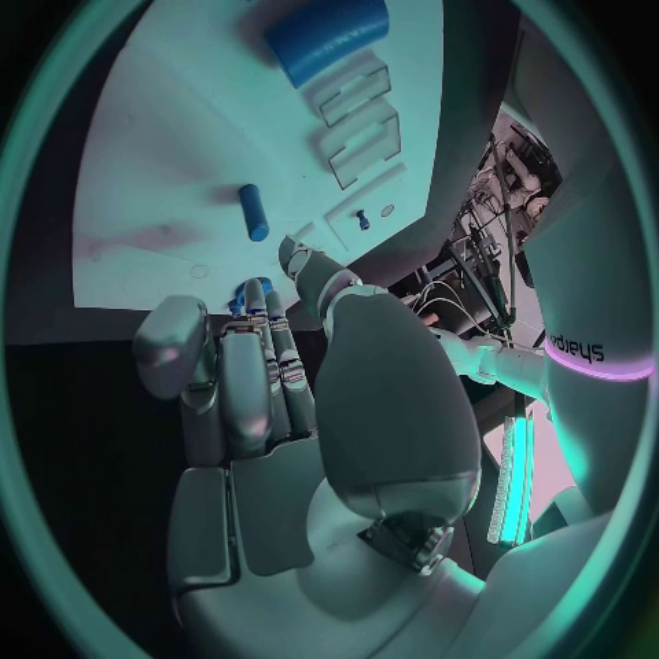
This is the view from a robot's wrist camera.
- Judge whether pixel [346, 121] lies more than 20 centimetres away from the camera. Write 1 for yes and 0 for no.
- 0
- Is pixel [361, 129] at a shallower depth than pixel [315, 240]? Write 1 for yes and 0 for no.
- 1
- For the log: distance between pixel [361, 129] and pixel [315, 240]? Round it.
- 14 centimetres or so.
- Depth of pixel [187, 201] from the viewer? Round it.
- The depth is 11 centimetres.
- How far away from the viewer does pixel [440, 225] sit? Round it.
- Around 39 centimetres.
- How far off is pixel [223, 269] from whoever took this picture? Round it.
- 21 centimetres, roughly.
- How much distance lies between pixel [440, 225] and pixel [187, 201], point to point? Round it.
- My estimate is 50 centimetres.
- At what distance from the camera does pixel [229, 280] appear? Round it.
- The camera is 23 centimetres from pixel [229, 280].
